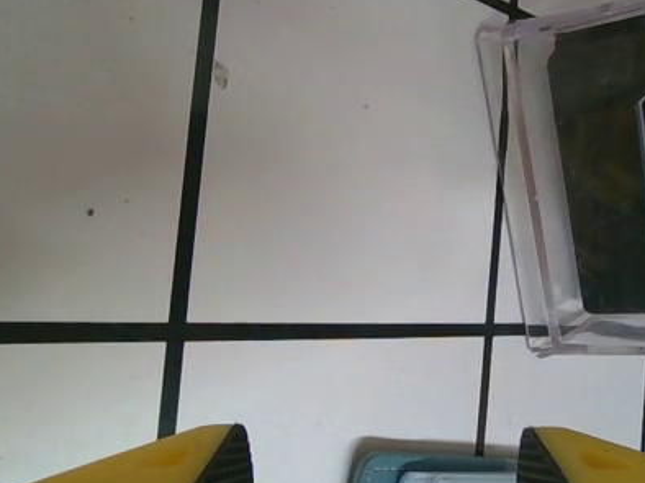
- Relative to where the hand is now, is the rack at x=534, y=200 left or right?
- The rack at x=534, y=200? right.
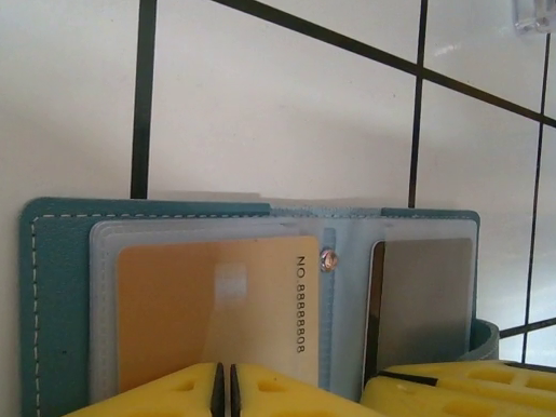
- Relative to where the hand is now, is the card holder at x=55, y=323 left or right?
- The card holder at x=55, y=323? left.
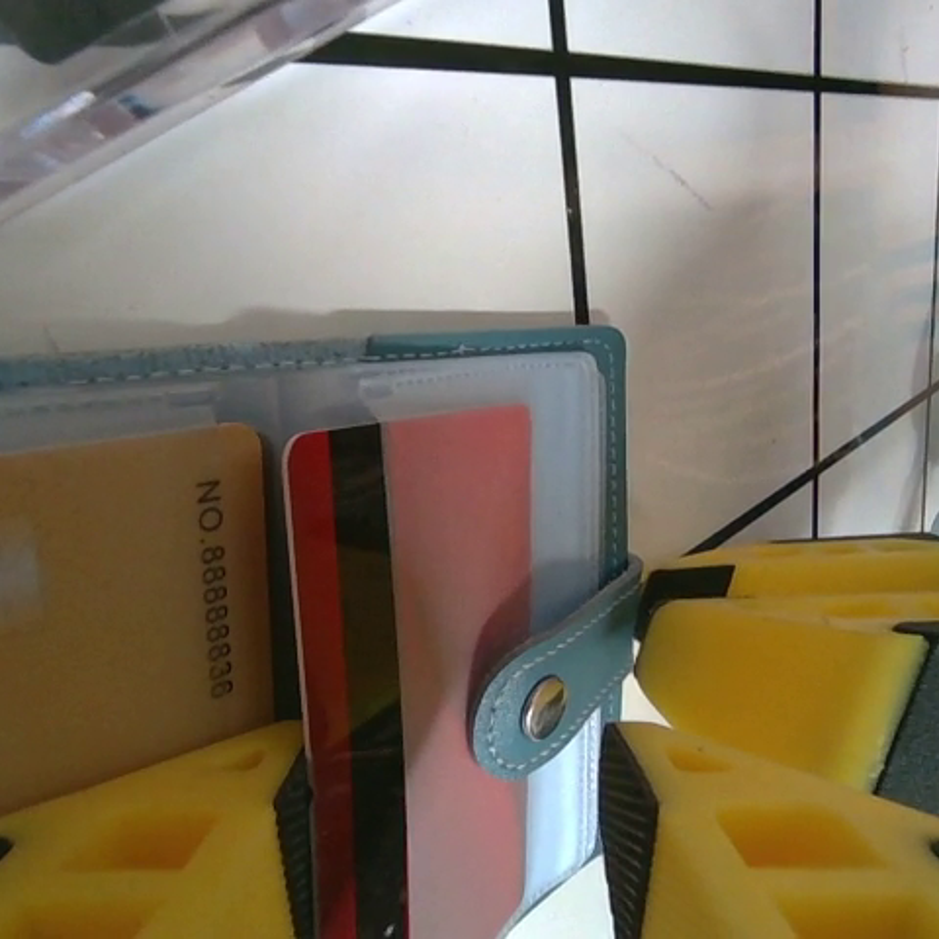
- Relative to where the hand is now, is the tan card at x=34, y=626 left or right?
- The tan card at x=34, y=626? left.
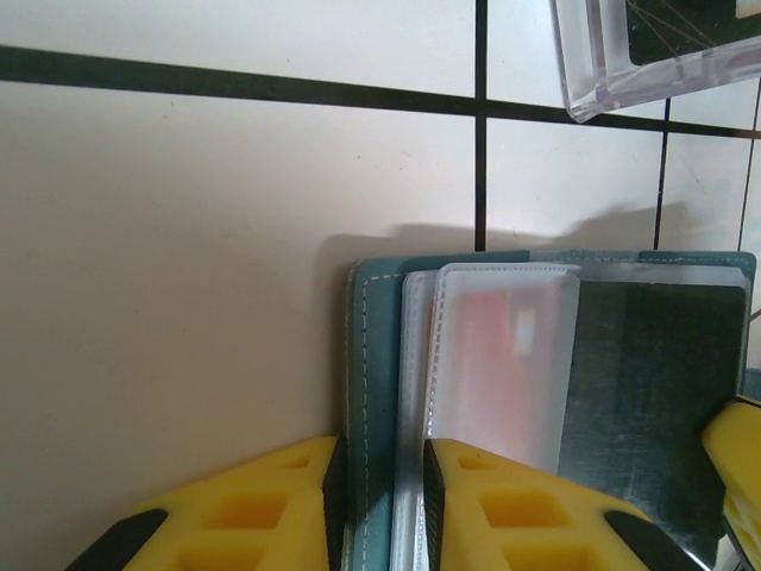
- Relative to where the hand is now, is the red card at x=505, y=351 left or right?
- The red card at x=505, y=351? right.
